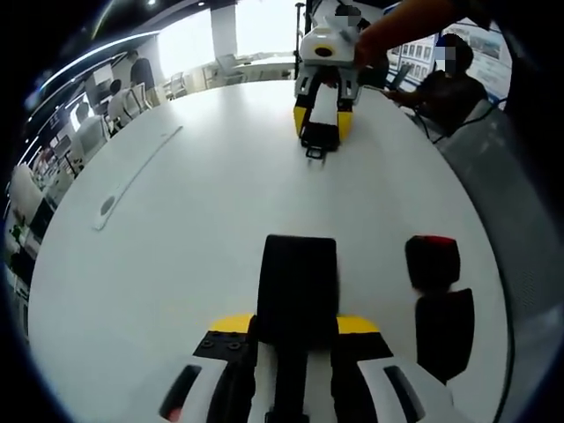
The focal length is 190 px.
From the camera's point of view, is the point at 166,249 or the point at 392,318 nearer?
the point at 392,318

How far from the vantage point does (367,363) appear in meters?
0.056

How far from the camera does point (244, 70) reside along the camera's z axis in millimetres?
1623

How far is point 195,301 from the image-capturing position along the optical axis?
13.0 centimetres

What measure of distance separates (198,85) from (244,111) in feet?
13.340

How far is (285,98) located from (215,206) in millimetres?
379

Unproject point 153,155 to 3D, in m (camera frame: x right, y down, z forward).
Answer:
(-0.267, -0.137, 0.272)

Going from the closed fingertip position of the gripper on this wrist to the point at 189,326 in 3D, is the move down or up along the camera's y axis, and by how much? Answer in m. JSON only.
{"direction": "down", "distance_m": 0.022}

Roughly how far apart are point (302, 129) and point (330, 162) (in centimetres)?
7.5

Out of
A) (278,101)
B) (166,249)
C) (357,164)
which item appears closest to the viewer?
(166,249)

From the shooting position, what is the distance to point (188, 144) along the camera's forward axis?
276 millimetres

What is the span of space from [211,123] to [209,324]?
1.215 feet

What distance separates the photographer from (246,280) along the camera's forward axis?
14.2 centimetres

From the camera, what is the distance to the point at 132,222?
0.179 meters

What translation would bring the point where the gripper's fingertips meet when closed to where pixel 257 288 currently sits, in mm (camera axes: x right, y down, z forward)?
(-30, -10, 23)

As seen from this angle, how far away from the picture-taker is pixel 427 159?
24.9cm

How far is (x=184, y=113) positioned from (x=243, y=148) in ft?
1.166

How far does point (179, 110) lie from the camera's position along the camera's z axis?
0.436m

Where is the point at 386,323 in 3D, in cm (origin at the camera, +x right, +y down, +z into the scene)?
(7.4, 7.7, 11.8)

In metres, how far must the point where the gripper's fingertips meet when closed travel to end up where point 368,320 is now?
0.058

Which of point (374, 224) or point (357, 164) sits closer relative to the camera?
point (374, 224)

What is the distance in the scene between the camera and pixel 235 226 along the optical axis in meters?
0.172

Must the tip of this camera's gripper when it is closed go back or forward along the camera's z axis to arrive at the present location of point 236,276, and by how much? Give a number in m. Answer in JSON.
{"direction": "forward", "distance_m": 0.029}

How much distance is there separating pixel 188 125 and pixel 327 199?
14.57 inches

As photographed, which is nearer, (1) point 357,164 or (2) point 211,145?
(1) point 357,164

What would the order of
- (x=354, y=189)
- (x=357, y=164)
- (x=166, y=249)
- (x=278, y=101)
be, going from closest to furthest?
(x=166, y=249), (x=354, y=189), (x=357, y=164), (x=278, y=101)

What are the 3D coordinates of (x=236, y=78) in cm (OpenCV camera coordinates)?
(-69.2, -186.3, 175.2)
